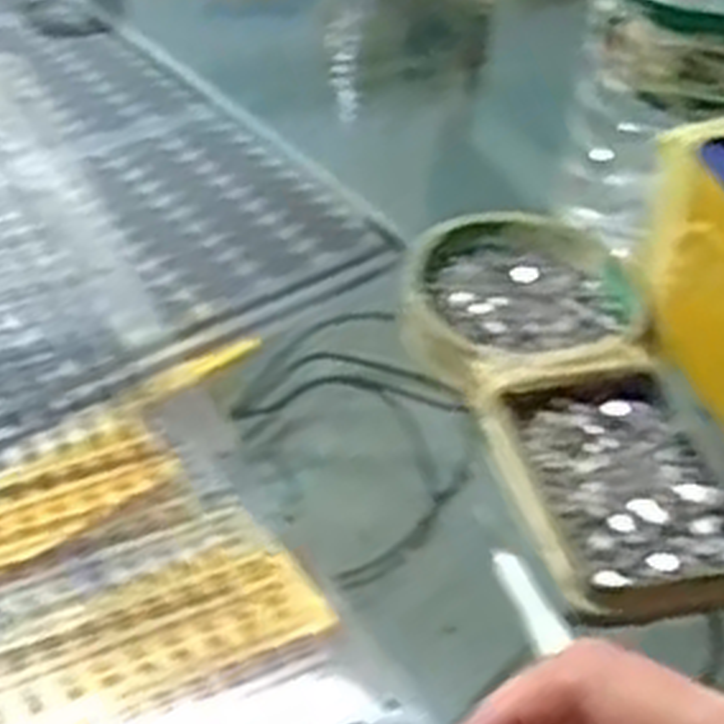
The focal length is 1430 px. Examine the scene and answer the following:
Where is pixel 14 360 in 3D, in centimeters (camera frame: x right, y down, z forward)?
(-11.6, 0.0, 47.0)

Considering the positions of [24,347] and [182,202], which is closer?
[24,347]

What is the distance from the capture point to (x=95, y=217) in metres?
0.537

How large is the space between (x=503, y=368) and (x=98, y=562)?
0.499 ft

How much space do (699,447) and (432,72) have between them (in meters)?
0.583

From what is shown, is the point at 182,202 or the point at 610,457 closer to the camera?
the point at 610,457

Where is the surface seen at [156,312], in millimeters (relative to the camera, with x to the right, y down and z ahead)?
(-72, -17, 495)

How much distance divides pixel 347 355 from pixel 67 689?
0.356m

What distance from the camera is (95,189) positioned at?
55.0 centimetres

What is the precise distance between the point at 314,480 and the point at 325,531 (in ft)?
0.083

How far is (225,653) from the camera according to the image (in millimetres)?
390

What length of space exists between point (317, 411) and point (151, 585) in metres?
0.316

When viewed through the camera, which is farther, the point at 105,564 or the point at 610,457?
the point at 610,457

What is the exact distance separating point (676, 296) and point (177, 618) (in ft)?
0.699

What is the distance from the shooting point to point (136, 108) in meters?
0.602

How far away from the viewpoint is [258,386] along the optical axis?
28.37 inches

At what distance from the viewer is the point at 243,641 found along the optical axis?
0.393 m

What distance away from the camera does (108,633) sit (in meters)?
0.390

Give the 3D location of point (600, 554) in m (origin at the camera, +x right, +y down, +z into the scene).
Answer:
(0.071, 0.057, 0.439)

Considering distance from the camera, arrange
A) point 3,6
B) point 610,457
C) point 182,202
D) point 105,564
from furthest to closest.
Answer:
point 3,6, point 182,202, point 610,457, point 105,564

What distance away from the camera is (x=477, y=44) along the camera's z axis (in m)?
0.989

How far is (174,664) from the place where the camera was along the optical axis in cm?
38.6

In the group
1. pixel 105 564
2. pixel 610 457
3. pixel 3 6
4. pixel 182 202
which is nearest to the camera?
pixel 105 564
